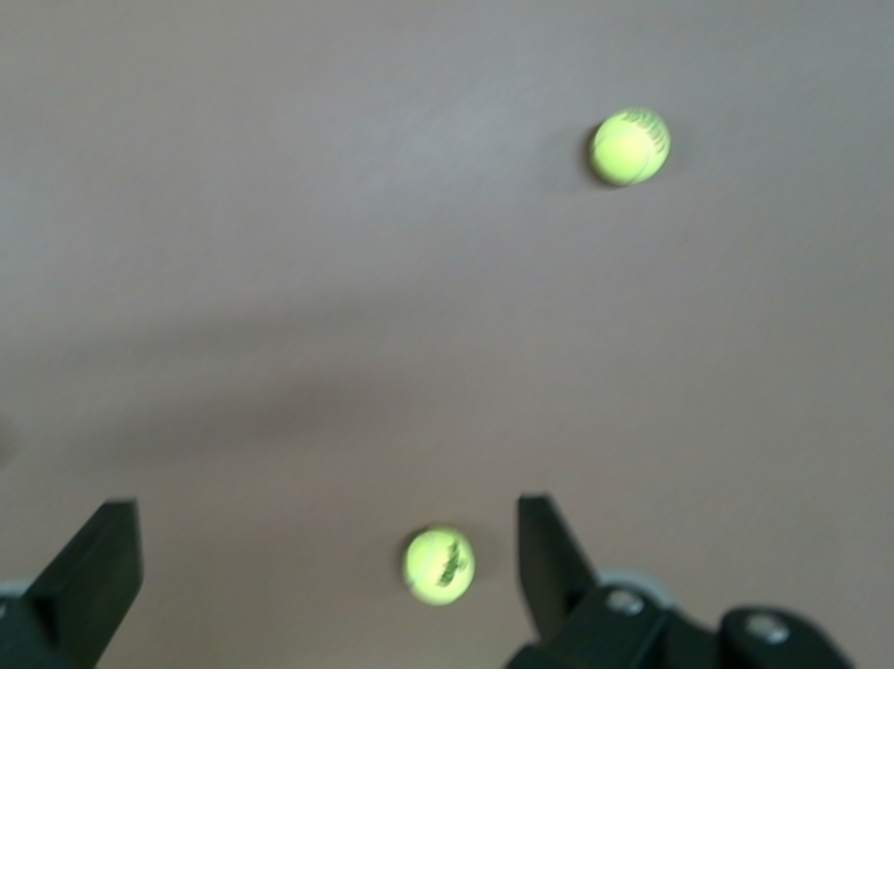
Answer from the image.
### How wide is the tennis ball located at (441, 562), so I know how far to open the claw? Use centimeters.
6.8 cm.

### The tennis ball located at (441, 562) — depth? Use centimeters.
62.8 cm.

